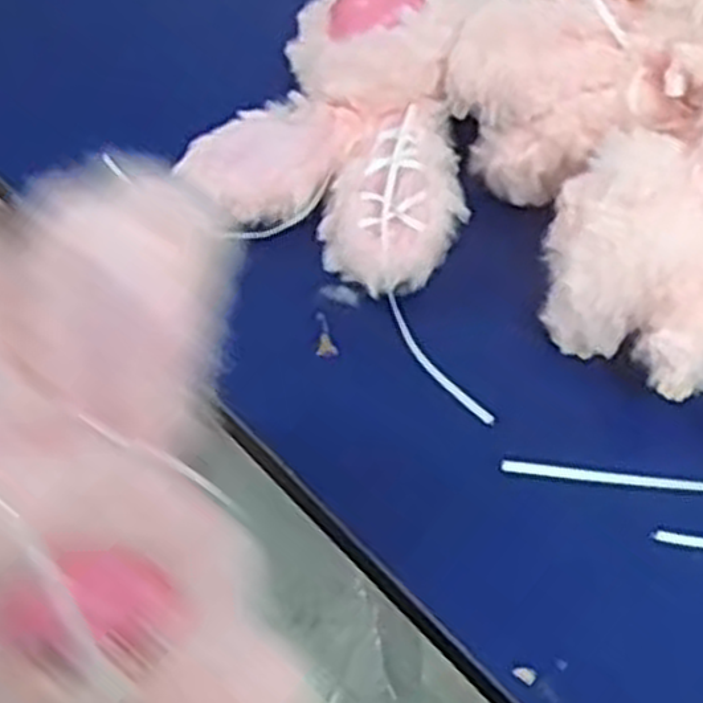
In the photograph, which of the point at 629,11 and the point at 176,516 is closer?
the point at 176,516

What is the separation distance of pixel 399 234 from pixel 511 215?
0.067 m

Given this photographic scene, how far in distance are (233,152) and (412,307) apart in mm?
105

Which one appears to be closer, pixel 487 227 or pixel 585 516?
pixel 585 516

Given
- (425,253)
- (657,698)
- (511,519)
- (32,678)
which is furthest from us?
(425,253)

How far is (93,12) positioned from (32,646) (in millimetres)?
581

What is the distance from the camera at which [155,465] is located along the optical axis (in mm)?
308

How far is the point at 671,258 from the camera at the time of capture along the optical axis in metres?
0.398

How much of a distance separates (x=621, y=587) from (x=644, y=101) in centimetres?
20.4

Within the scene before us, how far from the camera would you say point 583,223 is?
0.414 m

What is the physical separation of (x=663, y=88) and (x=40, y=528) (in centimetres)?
31.1

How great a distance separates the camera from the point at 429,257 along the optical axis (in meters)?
0.440

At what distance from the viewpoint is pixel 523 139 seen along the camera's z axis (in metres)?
0.460

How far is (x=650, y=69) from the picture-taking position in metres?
0.446

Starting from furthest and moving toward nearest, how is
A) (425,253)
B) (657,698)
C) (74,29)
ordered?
(74,29)
(425,253)
(657,698)

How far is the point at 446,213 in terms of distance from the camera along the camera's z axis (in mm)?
448

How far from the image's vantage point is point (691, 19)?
1.405ft

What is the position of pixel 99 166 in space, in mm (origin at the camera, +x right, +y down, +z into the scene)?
(-80, -59, 333)

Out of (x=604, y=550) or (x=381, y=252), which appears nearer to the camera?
(x=604, y=550)

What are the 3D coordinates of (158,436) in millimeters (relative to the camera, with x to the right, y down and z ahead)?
(-63, 28, 339)

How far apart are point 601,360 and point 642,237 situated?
0.204ft

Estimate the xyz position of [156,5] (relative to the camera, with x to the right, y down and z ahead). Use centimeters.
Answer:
(-15.1, -26.7, 81.7)

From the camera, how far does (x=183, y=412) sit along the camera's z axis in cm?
33.9
